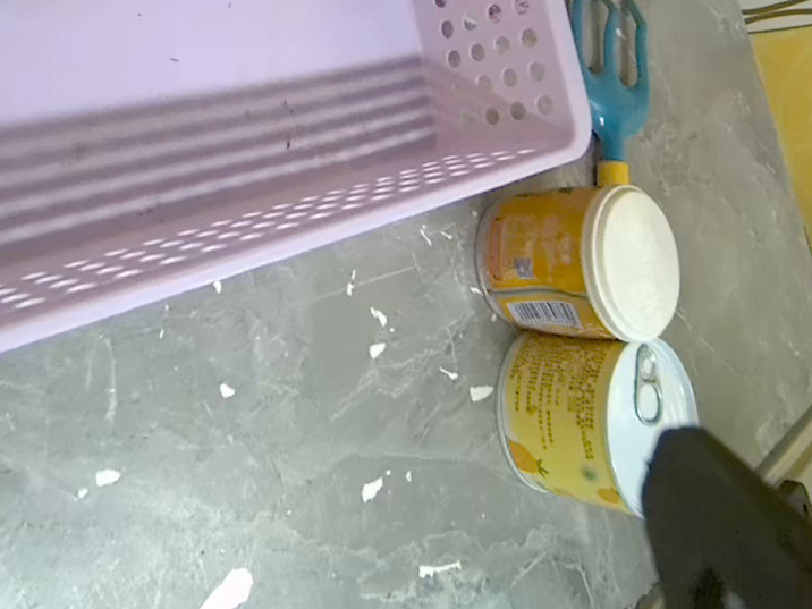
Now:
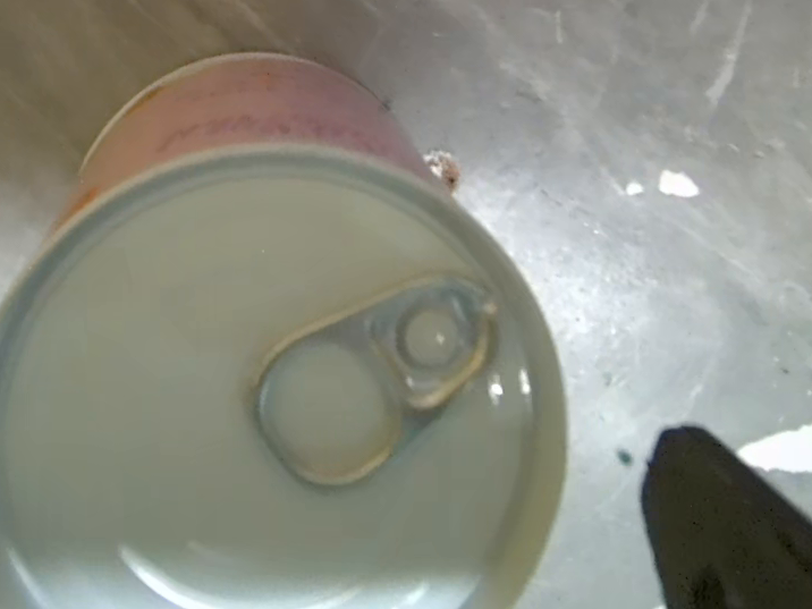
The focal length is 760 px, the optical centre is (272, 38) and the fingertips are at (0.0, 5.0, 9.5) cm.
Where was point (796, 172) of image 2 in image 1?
[168, 435]
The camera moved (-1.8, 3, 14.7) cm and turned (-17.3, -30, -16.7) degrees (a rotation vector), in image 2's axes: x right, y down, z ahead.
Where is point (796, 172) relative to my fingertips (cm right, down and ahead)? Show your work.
Match in image 1: (168, 435)
Lens distortion: small
With the camera's turn undone = (168, 435) rotated by (17.3, 30, 16.7) degrees = (495, 197)
Shift in x = 495 - 796 = -301 px
Pixels from centre = 495 - 272 = 223 px
Depth = (focal length · move right - pixels from centre · move ahead) / shift = (760 · (-1.8) - 223 · 14.7) / (-301) = (-1368 - 3278.1) / (-301) = -4646.1 / (-301) = 15.4 cm
Right of the camera = (x - centre x) · depth / focal length = (796 - 272) · 15.4 / 760 = 10.6 cm
Down from the camera = (y - centre y) · depth / focal length = (172 - 38) · 15.4 / 760 = 2.7 cm
Offset = (right, down, depth) - fingertips = (10.6, 2.7, 15.4) - (0.0, 5.0, 9.5) = (10.6, -2.3, 5.9) cm
Is that point where the fingertips would close? no
